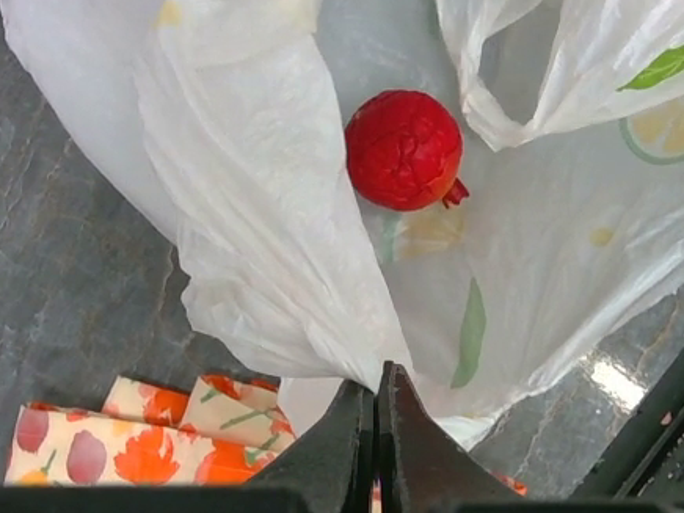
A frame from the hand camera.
Compute the depth of the spot at pixel (x=485, y=479) in camera coordinates. (in cm) Number only.
8.0
Along the viewing direction, how far away is the spot at pixel (x=19, y=76), in cm? Number only.
37.3
Find the depth of the spot at pixel (x=339, y=419). (in cm) Number only.
10.6
